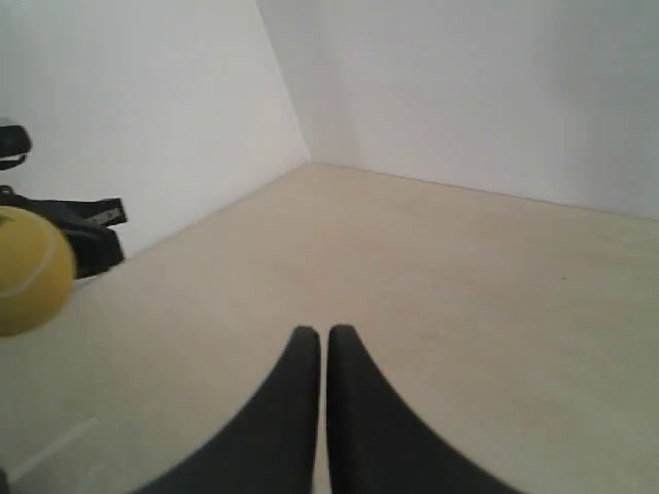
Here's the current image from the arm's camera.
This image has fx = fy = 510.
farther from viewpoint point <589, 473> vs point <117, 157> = Point <117, 157>
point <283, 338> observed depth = 58.1 centimeters
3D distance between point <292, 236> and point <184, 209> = 25.4 centimeters
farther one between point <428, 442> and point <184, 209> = Point <184, 209>
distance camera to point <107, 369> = 63.6 centimeters
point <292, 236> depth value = 82.6 centimeters
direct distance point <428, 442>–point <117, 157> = 88.2 centimeters
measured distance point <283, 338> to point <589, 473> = 33.3 centimeters
